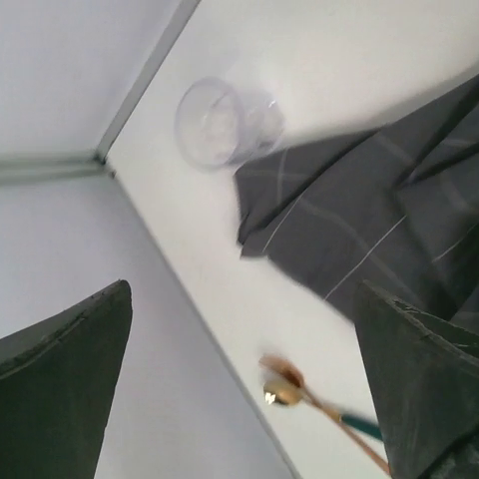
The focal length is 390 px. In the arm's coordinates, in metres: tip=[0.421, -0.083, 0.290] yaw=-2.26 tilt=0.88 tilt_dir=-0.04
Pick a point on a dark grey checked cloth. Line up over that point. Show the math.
Dark grey checked cloth: at (435, 207)
Going straight down, the gripper lands at: (406, 212)
Error right in the image: about 0.023 m
Error up in the image: about 0.006 m
Image right, in the arm's axes = (cos(yaw), sin(yaw)) = (cos(-2.26), sin(-2.26)) = (-0.636, -0.772)
Image up, in the arm's axes = (-sin(yaw), cos(yaw)) = (0.772, -0.636)
Move = error right * image right + error up * image up = 0.023 * (-0.636, -0.772) + 0.006 * (0.772, -0.636) = (-0.010, -0.022) m
Target = tip + move = (0.421, -0.083) + (-0.010, -0.022) = (0.411, -0.105) m
Length of the move = sqrt((-0.010)^2 + (-0.022)^2) = 0.024 m
Lined up already (within 0.02 m)? 0.024 >= 0.02, so no
